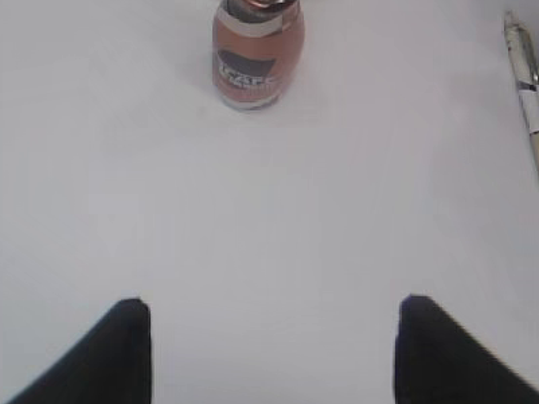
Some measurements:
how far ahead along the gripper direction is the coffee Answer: 25.7 cm
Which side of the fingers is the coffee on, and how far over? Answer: left: 0.5 cm
